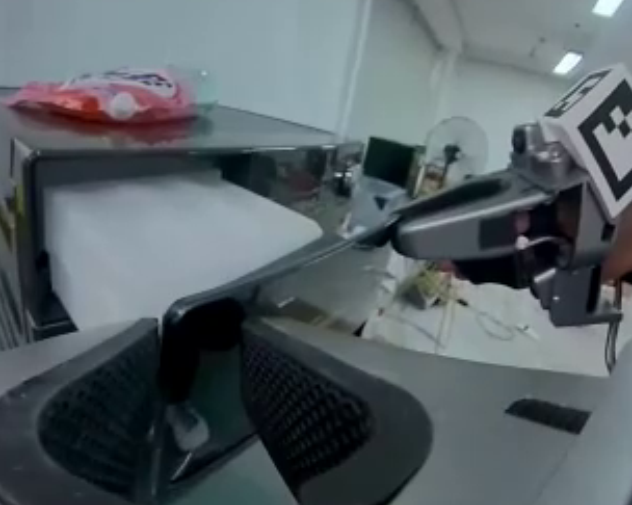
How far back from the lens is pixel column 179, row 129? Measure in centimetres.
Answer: 28.5 centimetres
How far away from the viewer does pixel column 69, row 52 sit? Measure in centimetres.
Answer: 56.0 centimetres
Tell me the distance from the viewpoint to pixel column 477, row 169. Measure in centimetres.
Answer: 352.7 centimetres
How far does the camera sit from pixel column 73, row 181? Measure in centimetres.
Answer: 16.0 centimetres
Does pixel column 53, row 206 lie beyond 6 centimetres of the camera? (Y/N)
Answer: Y
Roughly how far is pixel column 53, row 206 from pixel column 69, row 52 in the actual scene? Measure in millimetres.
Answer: 825 millimetres
